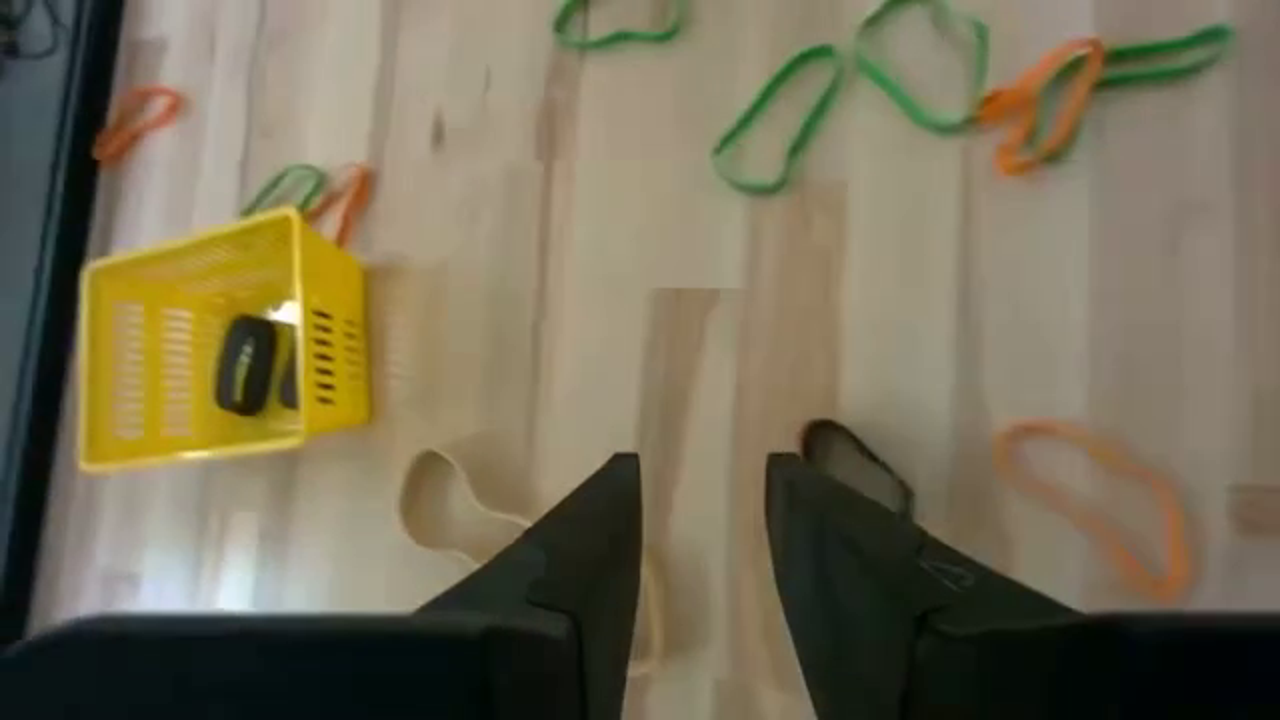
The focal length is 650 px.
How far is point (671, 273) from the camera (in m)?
0.300
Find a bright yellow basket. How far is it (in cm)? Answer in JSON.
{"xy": [261, 269], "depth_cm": 34.3}
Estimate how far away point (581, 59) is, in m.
0.327
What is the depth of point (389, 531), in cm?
33.5
